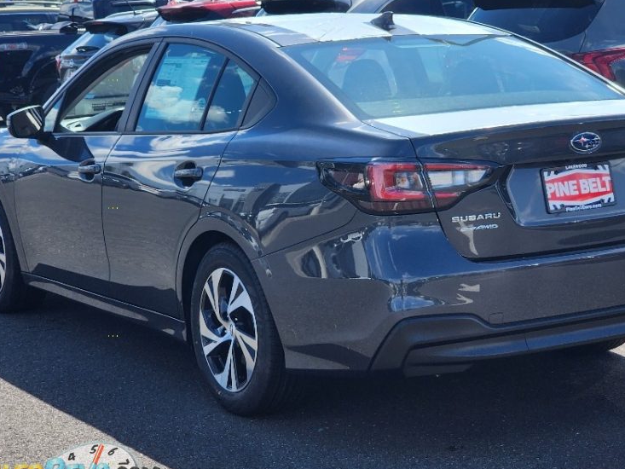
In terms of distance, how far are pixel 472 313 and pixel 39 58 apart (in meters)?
16.3

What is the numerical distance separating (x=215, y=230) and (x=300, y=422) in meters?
0.83

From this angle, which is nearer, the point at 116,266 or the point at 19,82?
the point at 116,266

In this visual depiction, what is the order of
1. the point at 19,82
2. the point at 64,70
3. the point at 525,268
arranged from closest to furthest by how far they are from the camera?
the point at 525,268 → the point at 64,70 → the point at 19,82

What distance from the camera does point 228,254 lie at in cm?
477

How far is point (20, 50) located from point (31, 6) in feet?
13.2

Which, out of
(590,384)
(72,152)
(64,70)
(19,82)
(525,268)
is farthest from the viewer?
(19,82)

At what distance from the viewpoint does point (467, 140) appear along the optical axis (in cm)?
417

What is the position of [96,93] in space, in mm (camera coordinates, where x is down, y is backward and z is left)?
(-728, -6258, 1113)

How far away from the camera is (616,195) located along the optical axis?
4.37 meters

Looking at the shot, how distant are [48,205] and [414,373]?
8.80 ft

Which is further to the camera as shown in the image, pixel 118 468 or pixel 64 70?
pixel 64 70

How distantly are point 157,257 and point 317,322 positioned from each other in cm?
119

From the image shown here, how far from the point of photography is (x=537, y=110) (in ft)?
14.8

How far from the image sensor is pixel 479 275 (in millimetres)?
4132

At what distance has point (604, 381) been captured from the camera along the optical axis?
5121 millimetres

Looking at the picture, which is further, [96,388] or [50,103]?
[50,103]

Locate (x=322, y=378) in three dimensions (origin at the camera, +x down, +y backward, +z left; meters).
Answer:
(0.55, -4.61, -0.04)

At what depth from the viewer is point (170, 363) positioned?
581 centimetres

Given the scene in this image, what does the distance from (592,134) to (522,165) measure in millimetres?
312

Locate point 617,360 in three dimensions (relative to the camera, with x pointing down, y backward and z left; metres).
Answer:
(0.57, -5.44, -1.38)

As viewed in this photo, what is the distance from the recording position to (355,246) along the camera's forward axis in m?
4.19

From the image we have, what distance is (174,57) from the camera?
553 centimetres
